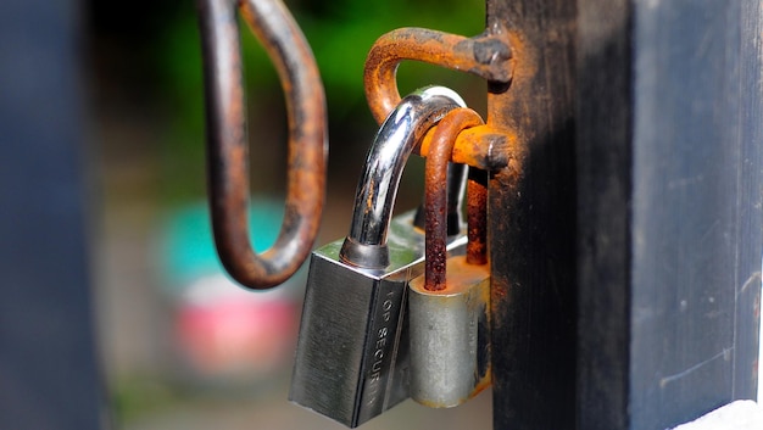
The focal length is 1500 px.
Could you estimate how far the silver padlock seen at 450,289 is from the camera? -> ~0.343 m
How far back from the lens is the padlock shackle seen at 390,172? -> ~0.339 m
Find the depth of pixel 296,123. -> ~0.288 m
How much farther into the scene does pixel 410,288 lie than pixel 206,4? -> ~0.071 m
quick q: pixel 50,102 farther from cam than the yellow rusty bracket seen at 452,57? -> yes
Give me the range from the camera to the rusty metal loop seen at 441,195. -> ~0.340 m
